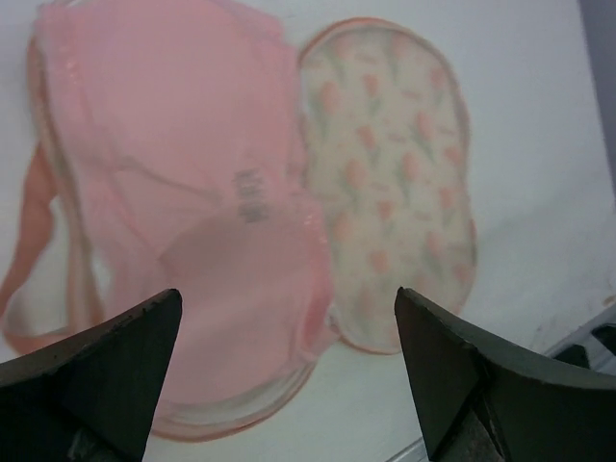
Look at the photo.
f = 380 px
**What's the distance to pixel (87, 31) from the camera position (centimeters)?**
roughly 26.2 cm

**Tell me the distance from the viewpoint to pixel (564, 55). Answer in centimeters.**
roughly 48.3 cm

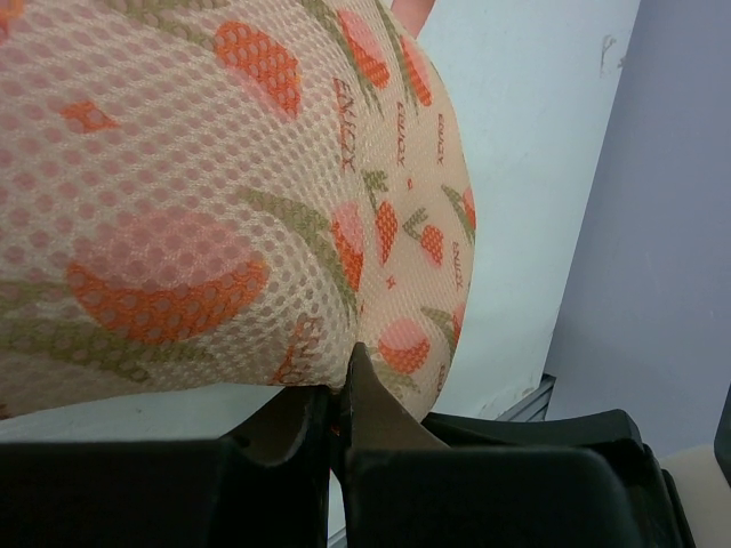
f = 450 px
**What's the distance to pixel (223, 277) from the camera position (centimeters)?**
roughly 8.1 cm

**Tell me the distance from the viewpoint to pixel (183, 29). Answer in centimeters.**
roughly 8.5 cm

